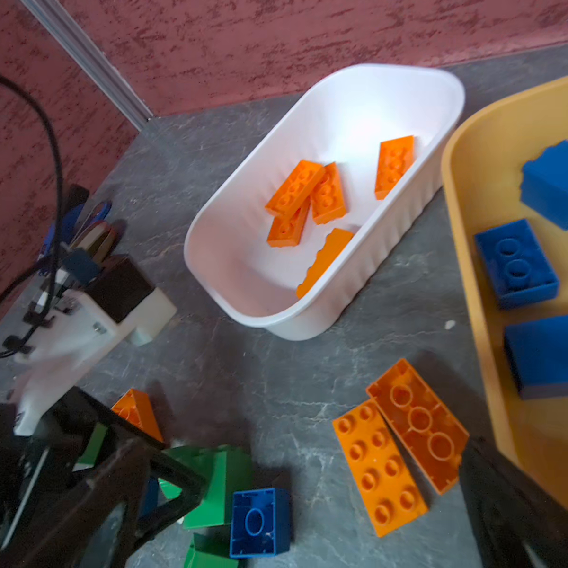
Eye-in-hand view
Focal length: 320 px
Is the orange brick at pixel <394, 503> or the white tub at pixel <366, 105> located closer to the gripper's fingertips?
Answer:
The orange brick
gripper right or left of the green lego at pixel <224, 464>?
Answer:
Right
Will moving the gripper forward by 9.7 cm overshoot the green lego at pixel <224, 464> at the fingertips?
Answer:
Yes
